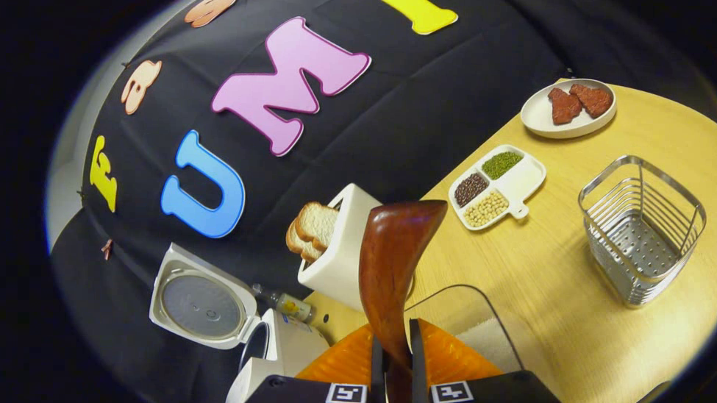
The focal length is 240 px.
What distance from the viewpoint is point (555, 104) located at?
0.302 metres

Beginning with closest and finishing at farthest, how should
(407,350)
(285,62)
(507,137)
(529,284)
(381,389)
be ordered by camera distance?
(381,389) → (407,350) → (529,284) → (507,137) → (285,62)

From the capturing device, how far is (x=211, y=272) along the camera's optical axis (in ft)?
1.304

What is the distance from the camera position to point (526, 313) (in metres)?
0.174

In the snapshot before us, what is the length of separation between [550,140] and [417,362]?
424 millimetres

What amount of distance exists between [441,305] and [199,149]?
0.768 meters

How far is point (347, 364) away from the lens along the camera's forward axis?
8.2 cm

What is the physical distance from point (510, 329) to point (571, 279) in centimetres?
9.1

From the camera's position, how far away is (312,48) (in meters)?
0.468

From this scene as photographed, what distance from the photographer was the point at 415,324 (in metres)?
0.118

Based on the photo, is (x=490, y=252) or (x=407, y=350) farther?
(x=490, y=252)

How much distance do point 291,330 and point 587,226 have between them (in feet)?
1.558

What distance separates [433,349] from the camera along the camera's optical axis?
0.090 m

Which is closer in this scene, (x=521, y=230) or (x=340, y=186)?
(x=521, y=230)

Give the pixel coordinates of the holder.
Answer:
(640,229)

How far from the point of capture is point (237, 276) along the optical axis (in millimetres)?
742

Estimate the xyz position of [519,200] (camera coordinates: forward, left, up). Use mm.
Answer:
(276, -224, 5)

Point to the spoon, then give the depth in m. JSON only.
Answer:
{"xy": [390, 270], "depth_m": 0.087}

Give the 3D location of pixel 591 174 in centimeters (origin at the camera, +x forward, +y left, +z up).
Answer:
(19.0, -29.7, 4.9)

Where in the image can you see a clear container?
(468, 322)
